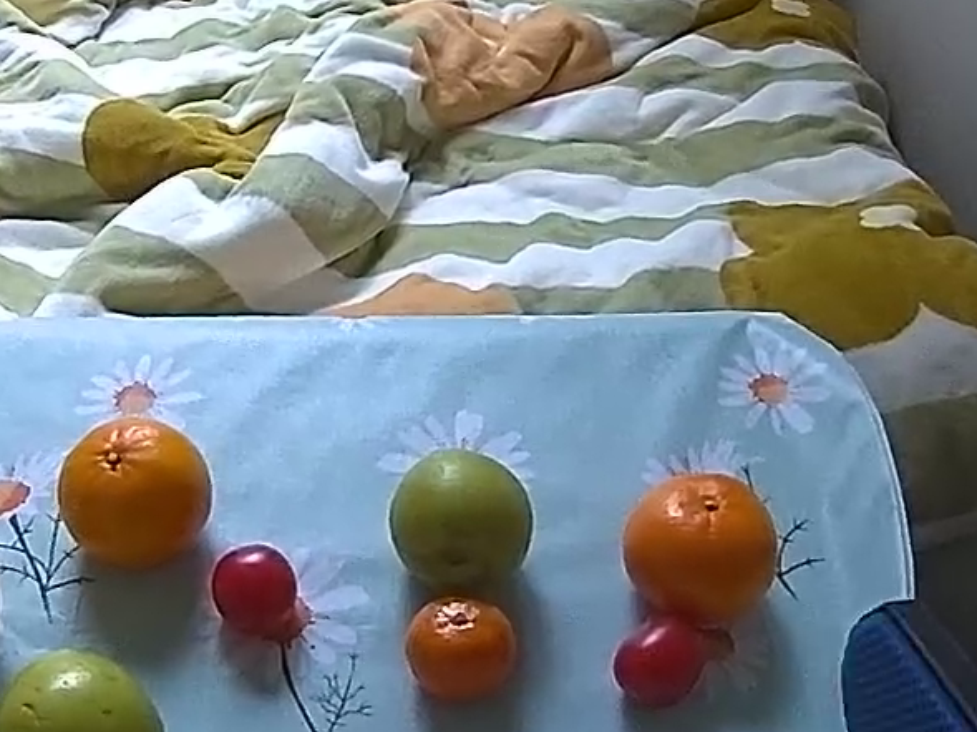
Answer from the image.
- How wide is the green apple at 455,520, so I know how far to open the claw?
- around 5.0 centimetres
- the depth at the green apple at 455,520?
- around 34.8 centimetres
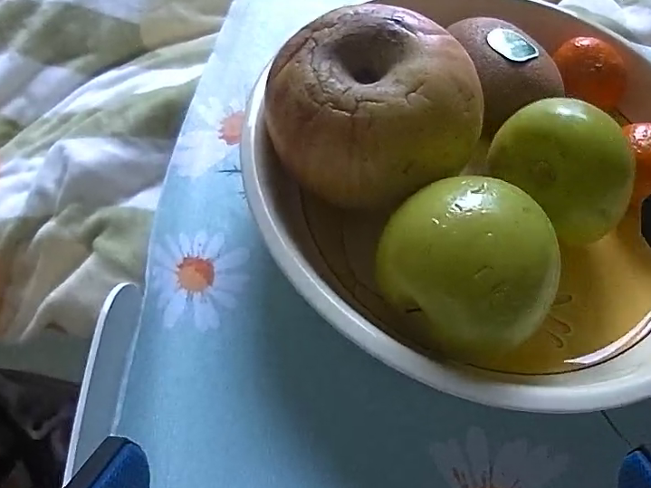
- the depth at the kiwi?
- around 19.9 centimetres
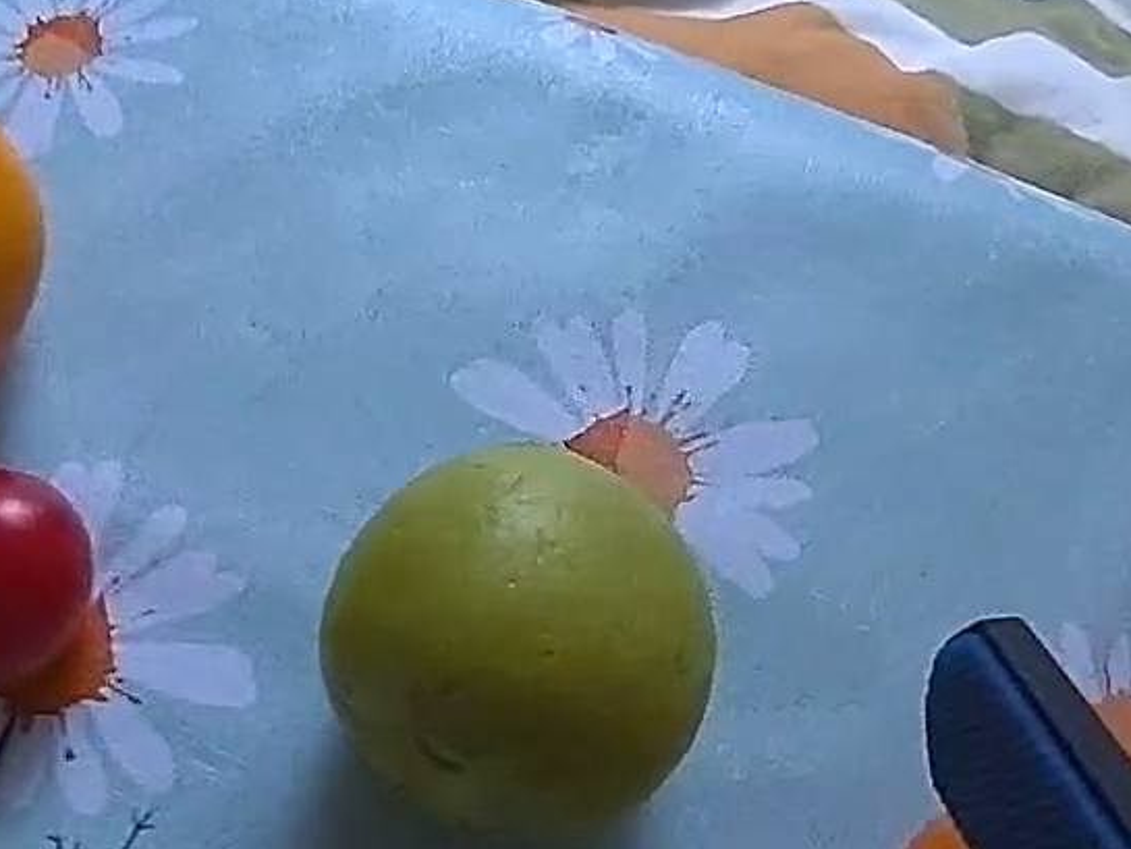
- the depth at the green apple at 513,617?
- around 14.4 centimetres
